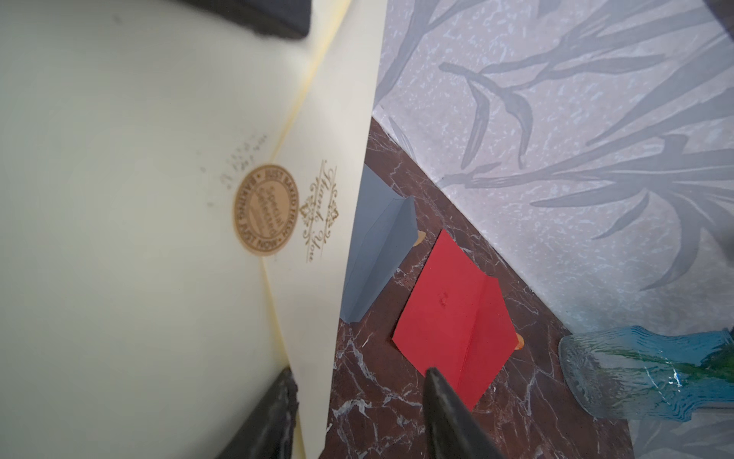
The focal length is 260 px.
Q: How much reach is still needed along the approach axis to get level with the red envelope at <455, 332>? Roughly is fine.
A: About 20 cm, forward only.
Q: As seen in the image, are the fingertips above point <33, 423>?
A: Yes.
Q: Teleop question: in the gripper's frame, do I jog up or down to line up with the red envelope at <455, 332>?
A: To aim directly at the red envelope at <455, 332>, the end effector must shift, in its own frame, down.
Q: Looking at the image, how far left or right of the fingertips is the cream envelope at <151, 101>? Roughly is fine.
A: From here, 4 cm to the left.
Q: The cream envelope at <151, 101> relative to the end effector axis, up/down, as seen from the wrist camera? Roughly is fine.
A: A correction of 9 cm up.
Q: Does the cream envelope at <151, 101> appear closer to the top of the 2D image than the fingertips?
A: Yes.
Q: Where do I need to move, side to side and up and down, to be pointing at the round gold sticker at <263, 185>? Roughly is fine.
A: 3 cm to the left and 7 cm up, then it's aligned.
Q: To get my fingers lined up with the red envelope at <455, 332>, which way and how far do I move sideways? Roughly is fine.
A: 13 cm to the right, roughly.
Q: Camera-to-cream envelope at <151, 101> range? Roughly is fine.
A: I'd say 5 cm.
